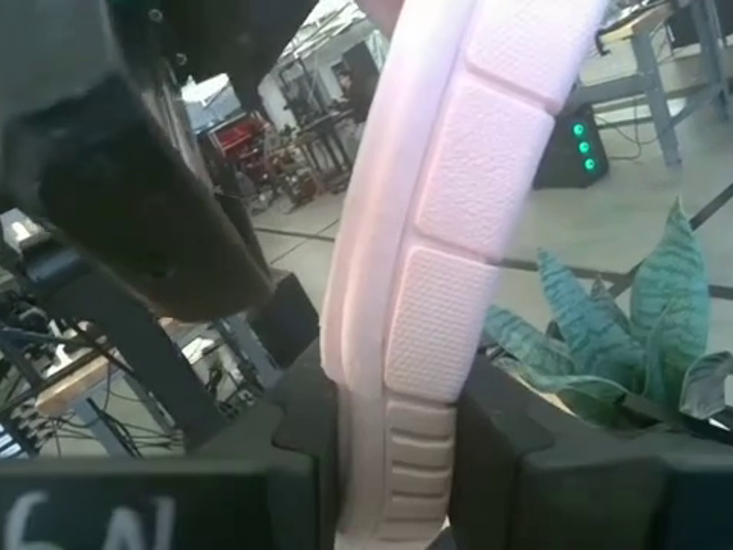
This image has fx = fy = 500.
Which is at less depth: the spot at pixel (384, 171) or the spot at pixel (590, 181)? -> the spot at pixel (384, 171)
Which is at less depth: the spot at pixel (72, 289) or the spot at pixel (486, 165)? -> the spot at pixel (486, 165)
Which is at less depth: the spot at pixel (591, 170) or the spot at pixel (124, 265)? -> the spot at pixel (124, 265)
The spot at pixel (571, 440) closer than 1.3 in to the lens? Write 1 for yes and 0 for no. -> 0
How far is the spot at pixel (384, 171) to the spot at pixel (591, 170), in inches? No need to be exact. -> 148 in
